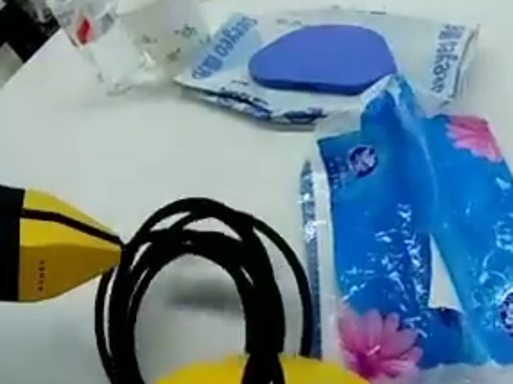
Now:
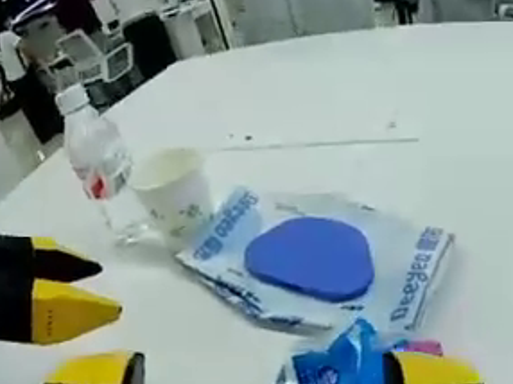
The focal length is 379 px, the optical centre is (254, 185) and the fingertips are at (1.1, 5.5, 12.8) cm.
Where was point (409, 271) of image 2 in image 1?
[437, 55]
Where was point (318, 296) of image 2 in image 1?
[335, 92]
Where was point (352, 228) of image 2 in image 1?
[364, 29]
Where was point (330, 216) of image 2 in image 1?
[338, 22]
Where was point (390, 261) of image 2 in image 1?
[412, 51]
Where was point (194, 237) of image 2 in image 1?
[192, 59]
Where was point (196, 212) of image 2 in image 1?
[191, 33]
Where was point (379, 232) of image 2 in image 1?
[394, 30]
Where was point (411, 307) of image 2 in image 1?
[446, 81]
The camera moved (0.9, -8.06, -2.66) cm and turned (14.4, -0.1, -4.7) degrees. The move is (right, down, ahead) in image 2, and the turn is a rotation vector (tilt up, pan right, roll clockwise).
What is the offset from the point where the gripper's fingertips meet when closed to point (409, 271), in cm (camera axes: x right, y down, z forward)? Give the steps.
In image 1: (437, 55)
Lens distortion: too large to triangulate
Depth ~ 26.2 cm
Right of the camera ~ 11.6 cm
Down from the camera ~ 6.5 cm
From the fingertips = (right, down, depth) - fingertips = (11.6, 6.5, 26.2) - (1.1, 5.5, 12.8) = (10.5, 1.0, 13.4) cm
Between the fingers? no
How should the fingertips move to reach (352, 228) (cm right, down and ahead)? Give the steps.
In image 1: (364, 29)
Lens distortion: too large to triangulate
Depth ~ 31.5 cm
Right of the camera ~ 8.3 cm
Down from the camera ~ 3.7 cm
From the fingertips = (right, down, depth) - fingertips = (8.3, 3.7, 31.5) - (1.1, 5.5, 12.8) = (7.2, -1.8, 18.7) cm
Between the fingers? no
